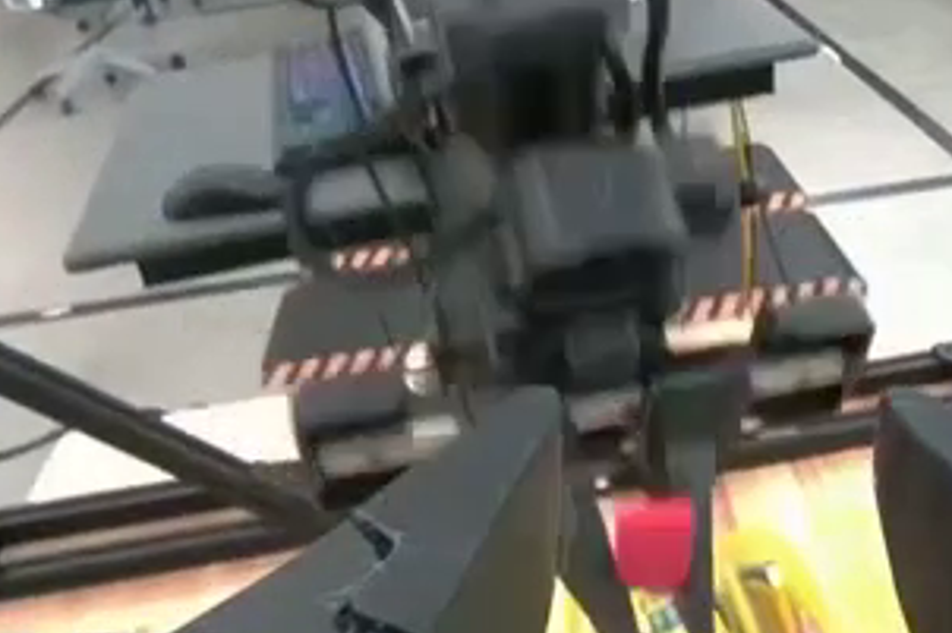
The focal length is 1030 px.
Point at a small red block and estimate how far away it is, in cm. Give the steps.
Location: (657, 524)
Edges: (652, 499), (652, 590)
Size in pixels = 590 - 499 = 91 px
Real size ≈ 2.5 cm
Depth = focal length · real size / size in pixels = 1030 · 2.5 / 91 = 28.3 cm
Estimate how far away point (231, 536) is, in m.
0.669
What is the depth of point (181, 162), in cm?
114.3
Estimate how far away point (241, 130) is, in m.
1.201
